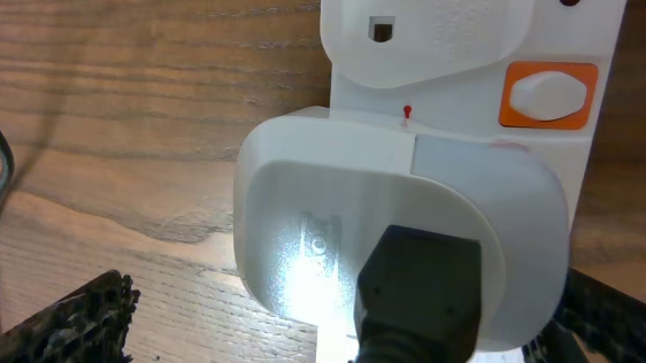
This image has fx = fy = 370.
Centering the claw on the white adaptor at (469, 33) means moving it 0.038m to the right and 0.061m up.
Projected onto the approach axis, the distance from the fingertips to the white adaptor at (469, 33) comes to 0.016m.
